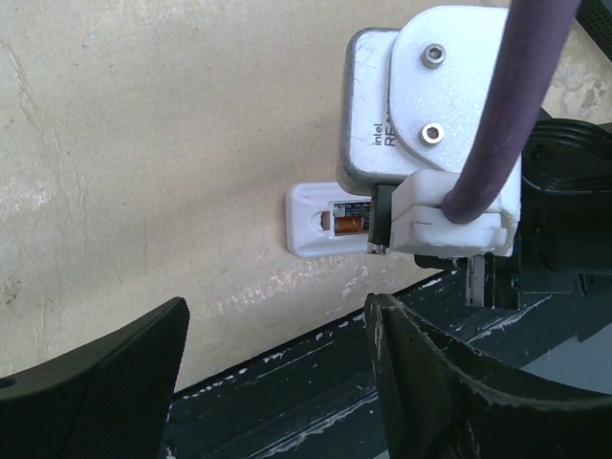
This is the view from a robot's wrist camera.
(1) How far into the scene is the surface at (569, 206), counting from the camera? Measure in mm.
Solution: Approximately 141 millimeters
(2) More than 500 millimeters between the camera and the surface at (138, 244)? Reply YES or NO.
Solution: NO
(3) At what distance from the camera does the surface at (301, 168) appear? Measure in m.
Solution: Approximately 0.278 meters
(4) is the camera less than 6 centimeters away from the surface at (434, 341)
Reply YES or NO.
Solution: NO
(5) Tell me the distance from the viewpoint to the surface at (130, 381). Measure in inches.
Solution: Approximately 3.6 inches
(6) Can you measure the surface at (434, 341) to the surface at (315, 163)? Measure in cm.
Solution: Approximately 19.9 centimeters
